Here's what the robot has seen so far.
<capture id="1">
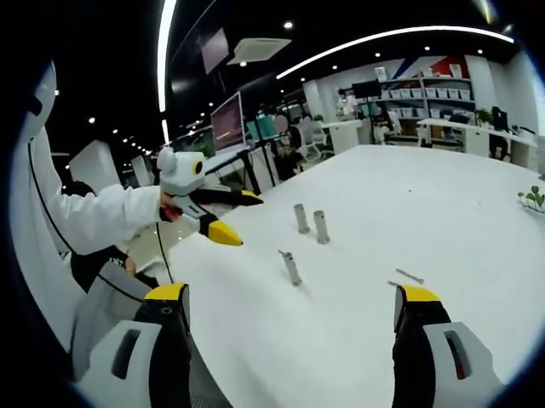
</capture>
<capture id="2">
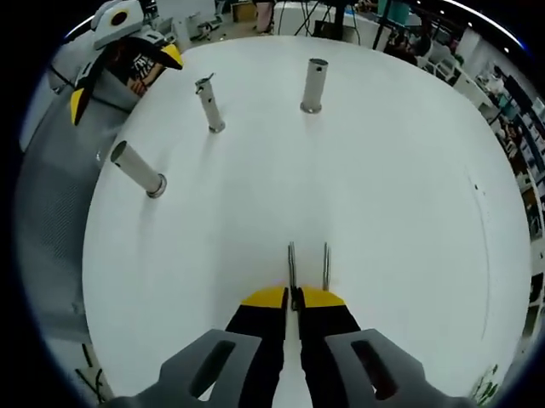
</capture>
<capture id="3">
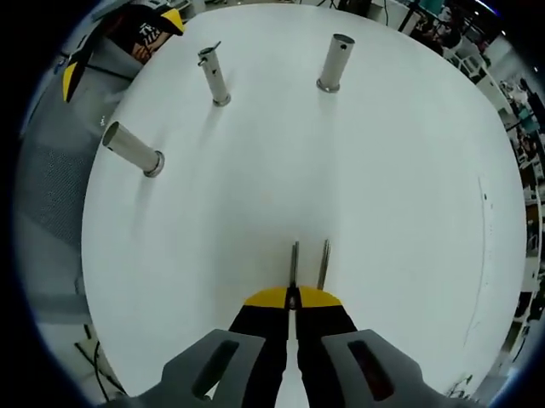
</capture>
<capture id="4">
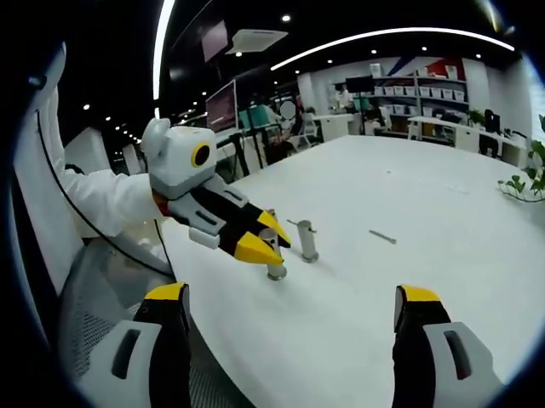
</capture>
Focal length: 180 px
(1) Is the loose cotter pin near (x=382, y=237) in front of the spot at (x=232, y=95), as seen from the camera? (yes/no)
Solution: Yes
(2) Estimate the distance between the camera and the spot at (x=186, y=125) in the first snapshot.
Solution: 420.1 centimeters
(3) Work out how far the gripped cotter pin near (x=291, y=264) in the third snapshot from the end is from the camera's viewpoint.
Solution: 13.0 centimeters
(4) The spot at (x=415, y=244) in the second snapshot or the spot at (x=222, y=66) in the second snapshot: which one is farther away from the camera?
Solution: The spot at (x=222, y=66) in the second snapshot
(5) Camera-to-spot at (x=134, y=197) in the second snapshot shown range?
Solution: 14.4 centimeters
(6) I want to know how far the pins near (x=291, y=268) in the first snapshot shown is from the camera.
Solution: 25.6 centimeters
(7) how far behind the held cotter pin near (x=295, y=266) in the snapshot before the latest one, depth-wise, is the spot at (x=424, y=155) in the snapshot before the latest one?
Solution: 2.3 centimeters
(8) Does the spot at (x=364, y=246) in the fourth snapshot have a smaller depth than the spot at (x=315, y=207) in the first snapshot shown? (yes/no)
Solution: Yes
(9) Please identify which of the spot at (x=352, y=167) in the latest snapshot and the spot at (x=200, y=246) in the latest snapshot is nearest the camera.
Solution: The spot at (x=200, y=246) in the latest snapshot
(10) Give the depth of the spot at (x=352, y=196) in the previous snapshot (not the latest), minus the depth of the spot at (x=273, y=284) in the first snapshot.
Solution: -14.8 centimeters
